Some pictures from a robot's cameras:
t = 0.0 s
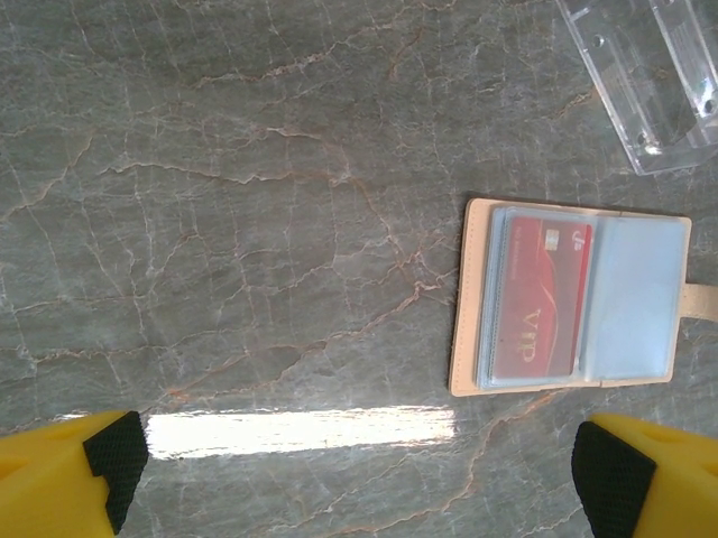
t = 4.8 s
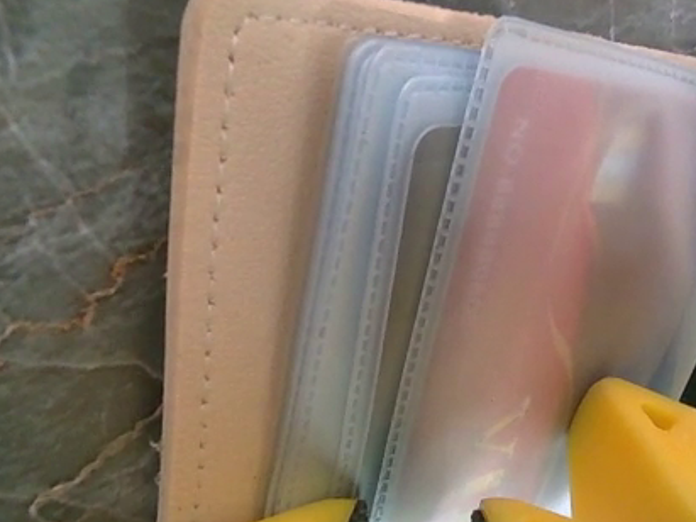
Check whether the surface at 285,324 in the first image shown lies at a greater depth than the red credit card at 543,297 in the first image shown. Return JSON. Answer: {"result": false}
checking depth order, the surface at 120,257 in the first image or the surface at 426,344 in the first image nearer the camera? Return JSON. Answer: {"result": "surface at 120,257 in the first image"}
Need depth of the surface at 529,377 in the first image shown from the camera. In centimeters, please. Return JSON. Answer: {"result_cm": 24}
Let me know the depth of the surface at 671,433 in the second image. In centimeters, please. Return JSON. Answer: {"result_cm": 9}
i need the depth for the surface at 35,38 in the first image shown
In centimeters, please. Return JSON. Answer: {"result_cm": 16}
